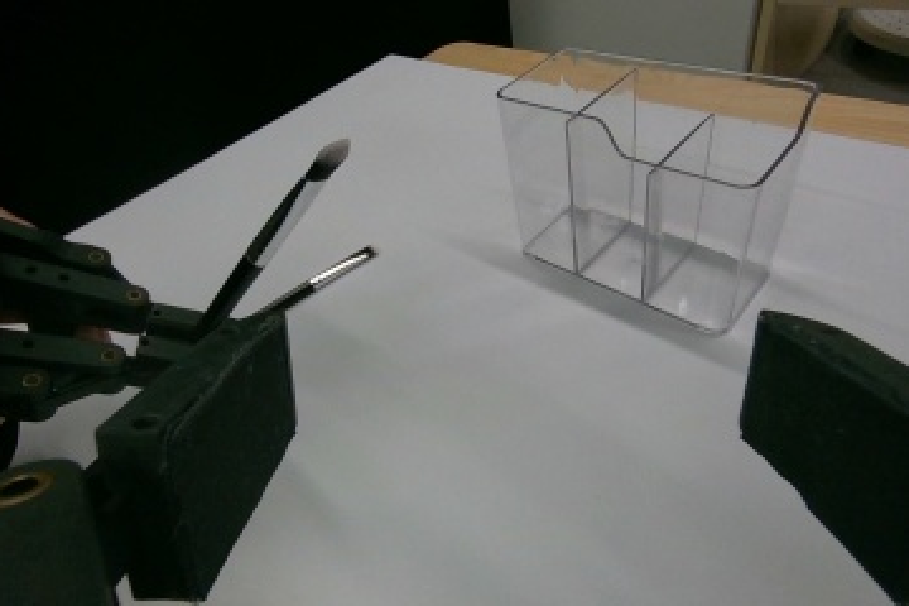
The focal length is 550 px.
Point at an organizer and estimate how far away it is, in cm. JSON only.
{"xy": [652, 145], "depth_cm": 28.6}
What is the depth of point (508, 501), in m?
0.226
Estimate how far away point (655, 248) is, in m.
0.256
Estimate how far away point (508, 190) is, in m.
0.387
